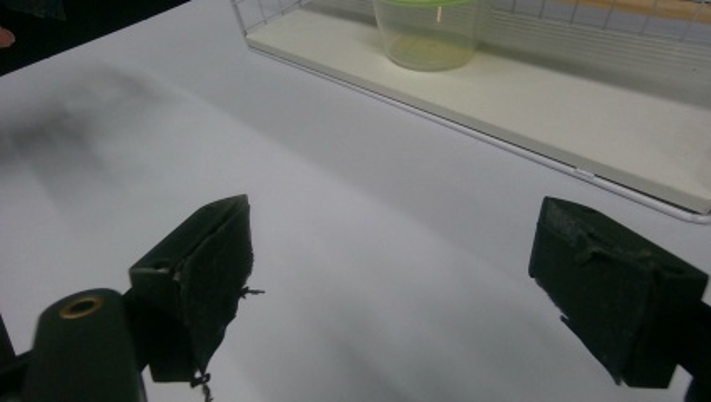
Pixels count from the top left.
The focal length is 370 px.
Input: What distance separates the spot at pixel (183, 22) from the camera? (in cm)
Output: 46.3 centimeters
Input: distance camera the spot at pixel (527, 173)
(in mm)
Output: 219 millimeters
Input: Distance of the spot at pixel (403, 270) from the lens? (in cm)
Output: 18.6 centimeters
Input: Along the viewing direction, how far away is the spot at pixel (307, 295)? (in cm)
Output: 18.4 centimeters
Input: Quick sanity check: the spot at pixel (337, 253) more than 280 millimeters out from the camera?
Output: no
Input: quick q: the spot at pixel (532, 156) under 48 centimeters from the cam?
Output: yes
